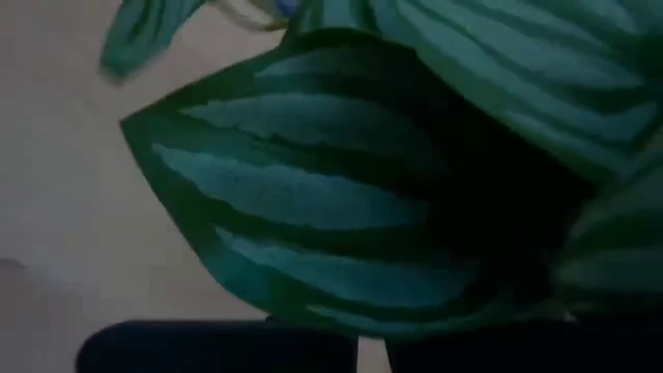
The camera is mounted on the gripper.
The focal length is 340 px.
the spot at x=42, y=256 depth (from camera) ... 0.17m
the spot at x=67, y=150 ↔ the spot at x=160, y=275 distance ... 0.09m
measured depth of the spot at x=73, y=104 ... 0.19m
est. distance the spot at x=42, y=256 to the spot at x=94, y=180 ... 0.05m
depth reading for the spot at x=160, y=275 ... 0.19m
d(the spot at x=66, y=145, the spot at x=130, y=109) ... 0.04m
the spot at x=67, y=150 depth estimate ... 0.18m
